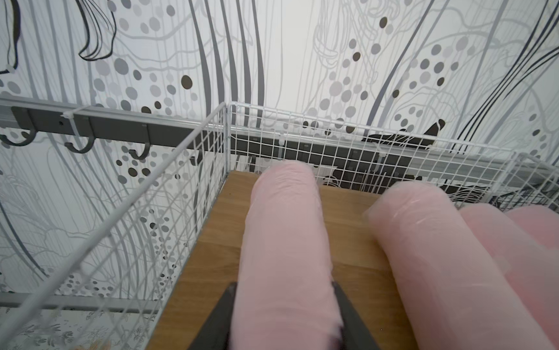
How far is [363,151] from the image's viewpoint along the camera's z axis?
12.20 inches

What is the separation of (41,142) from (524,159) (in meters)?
0.746

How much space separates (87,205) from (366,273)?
0.474 m

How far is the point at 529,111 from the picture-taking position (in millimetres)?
309

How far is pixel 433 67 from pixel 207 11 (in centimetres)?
29.0

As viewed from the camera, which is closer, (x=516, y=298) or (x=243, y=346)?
(x=243, y=346)

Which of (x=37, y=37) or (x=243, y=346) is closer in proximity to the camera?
(x=243, y=346)

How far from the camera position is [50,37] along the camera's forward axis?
25.9cm

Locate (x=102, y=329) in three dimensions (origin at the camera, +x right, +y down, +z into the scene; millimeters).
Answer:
(-368, 297, 463)

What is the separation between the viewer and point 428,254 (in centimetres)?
12.4

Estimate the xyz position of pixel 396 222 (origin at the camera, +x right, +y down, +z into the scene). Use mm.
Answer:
(82, 31, 151)

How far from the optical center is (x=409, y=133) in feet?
1.072

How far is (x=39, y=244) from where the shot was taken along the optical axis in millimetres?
441

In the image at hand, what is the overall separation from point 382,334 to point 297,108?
0.254 m

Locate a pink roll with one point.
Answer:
(283, 245)

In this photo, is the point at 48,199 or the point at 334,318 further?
the point at 48,199

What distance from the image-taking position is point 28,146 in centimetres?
33.3

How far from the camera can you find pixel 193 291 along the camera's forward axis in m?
0.129
